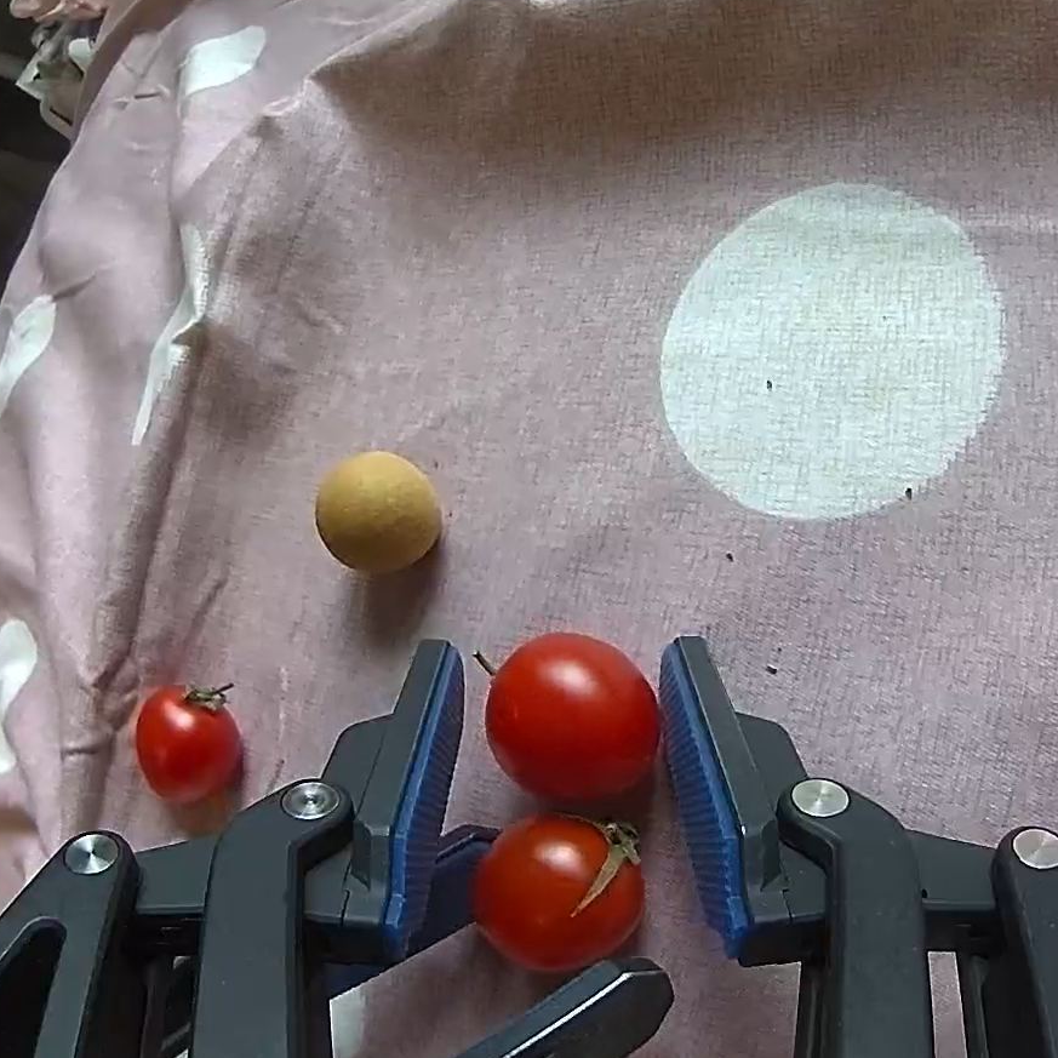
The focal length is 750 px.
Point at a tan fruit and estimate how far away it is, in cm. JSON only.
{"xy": [376, 512], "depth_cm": 14.7}
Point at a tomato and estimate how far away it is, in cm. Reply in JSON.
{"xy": [570, 715], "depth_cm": 11.2}
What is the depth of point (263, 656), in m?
0.174
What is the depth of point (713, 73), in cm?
15.0
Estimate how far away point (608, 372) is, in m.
0.156
